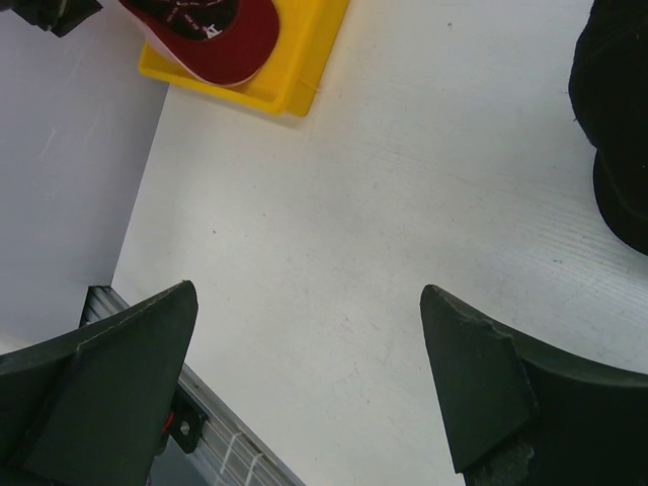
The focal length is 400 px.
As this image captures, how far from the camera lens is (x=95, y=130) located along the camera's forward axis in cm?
70.8

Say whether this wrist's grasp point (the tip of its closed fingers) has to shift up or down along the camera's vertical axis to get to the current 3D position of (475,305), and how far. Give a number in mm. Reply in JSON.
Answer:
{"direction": "down", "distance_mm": 36}

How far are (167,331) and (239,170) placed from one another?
1.600ft

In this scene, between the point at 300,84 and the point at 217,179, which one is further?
the point at 217,179

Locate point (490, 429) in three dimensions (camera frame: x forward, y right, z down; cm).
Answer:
(8.8, 3.7, 4.0)

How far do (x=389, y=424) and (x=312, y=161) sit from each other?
1.039 feet

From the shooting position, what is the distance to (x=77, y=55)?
2.117 feet

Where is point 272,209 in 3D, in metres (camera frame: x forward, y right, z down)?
(0.534, -0.069, -0.054)

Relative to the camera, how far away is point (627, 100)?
14.9 cm

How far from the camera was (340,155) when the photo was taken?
1.559 feet

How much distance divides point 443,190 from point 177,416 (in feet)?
1.65

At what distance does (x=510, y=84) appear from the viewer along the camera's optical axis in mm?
365

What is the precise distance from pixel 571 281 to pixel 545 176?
9.2 centimetres

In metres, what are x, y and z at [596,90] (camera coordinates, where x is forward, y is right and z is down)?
(0.163, 0.113, -0.066)

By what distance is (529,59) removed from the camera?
1.172 ft

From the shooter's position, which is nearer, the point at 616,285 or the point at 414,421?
the point at 616,285

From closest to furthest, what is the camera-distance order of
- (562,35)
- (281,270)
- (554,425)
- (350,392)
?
(554,425)
(562,35)
(350,392)
(281,270)

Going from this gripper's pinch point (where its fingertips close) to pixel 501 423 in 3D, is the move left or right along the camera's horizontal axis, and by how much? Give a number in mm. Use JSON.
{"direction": "right", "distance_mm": 44}

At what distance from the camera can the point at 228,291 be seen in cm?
57.2

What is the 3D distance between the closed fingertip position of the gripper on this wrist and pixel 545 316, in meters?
0.27

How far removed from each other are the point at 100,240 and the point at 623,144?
0.85m

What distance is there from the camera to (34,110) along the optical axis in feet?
2.08

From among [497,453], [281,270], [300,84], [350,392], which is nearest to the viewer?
[497,453]

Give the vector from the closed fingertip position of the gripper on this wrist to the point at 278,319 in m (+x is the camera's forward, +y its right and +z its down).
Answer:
(0.360, -0.052, 0.074)

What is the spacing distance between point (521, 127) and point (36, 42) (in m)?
0.70

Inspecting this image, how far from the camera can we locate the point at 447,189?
0.39m

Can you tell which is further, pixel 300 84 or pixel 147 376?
pixel 300 84
